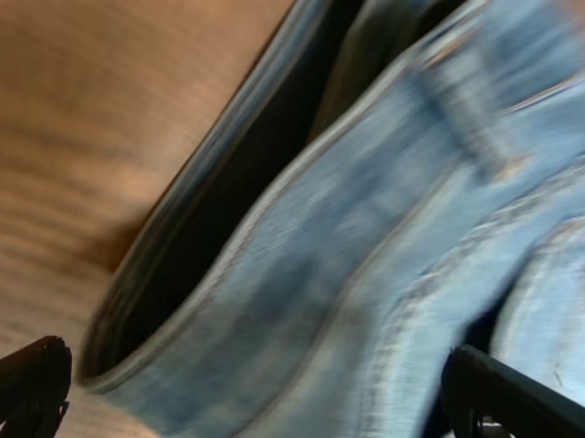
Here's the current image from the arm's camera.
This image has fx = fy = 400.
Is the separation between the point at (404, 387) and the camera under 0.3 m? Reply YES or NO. YES
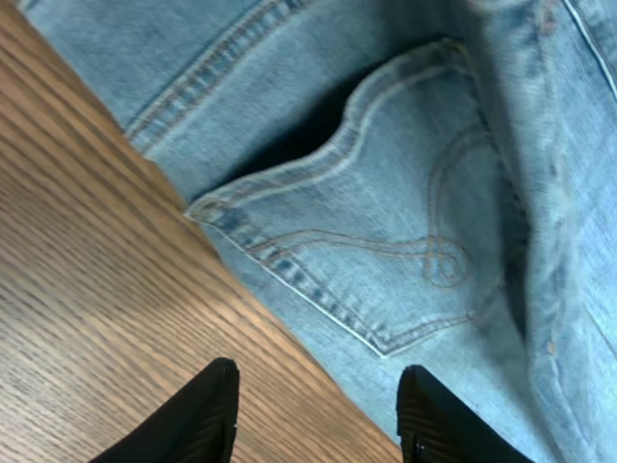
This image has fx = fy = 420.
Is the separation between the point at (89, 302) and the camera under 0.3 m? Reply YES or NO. YES
